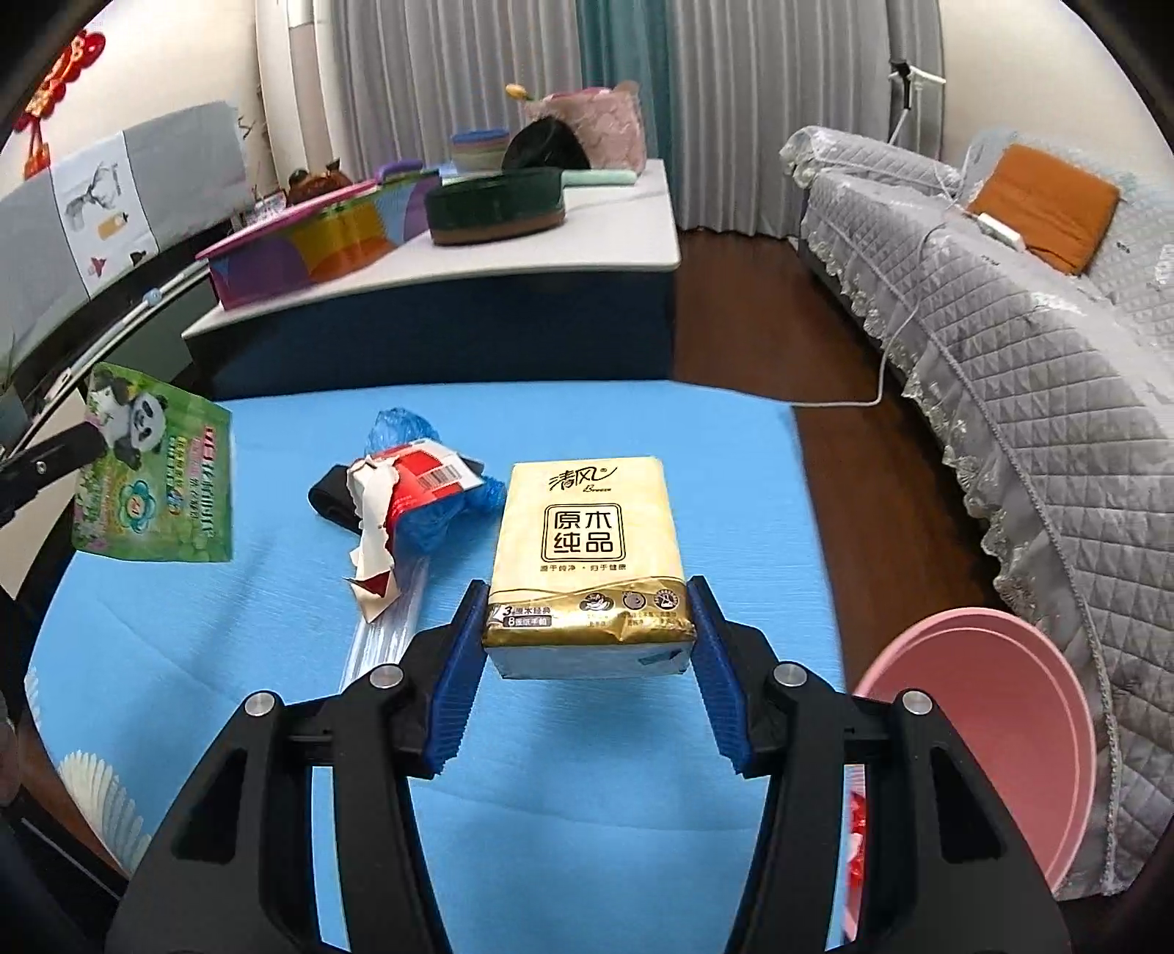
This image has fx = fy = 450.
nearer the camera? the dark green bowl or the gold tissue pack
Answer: The gold tissue pack
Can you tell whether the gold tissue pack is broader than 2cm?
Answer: Yes
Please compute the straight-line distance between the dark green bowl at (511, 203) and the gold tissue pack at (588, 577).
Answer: 36.6cm
